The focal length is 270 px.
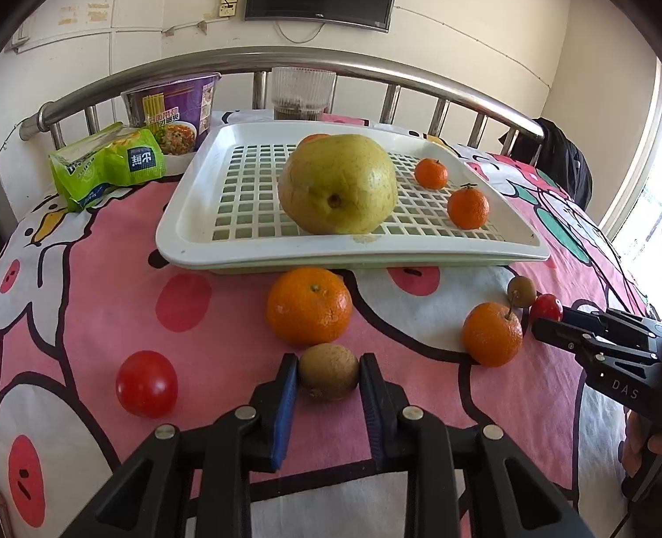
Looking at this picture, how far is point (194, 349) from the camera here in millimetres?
121

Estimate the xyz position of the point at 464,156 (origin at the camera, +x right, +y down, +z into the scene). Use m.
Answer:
(0.271, -0.235, 0.471)

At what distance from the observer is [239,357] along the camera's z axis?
0.123m

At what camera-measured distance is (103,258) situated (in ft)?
0.491

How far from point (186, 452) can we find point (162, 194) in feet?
0.750

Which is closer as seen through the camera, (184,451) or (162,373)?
(184,451)

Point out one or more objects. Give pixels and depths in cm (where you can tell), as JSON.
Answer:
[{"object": "green snack bag", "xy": [108, 165]}, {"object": "purple noodle bowl", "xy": [178, 112], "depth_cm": 23.7}]

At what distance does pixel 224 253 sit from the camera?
0.124 meters

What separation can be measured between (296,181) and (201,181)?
101mm

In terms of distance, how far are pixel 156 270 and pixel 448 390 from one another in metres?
0.193

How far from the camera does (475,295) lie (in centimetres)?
18.3

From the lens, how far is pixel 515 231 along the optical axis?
0.228 m

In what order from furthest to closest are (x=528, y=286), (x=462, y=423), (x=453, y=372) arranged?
(x=528, y=286) > (x=453, y=372) > (x=462, y=423)

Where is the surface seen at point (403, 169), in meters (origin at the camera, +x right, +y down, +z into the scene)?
(0.086, -0.120, 0.301)

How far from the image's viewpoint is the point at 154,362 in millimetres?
92

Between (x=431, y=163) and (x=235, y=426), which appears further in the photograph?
(x=431, y=163)

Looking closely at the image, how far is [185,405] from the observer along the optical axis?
0.329ft

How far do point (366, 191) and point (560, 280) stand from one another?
26.6cm
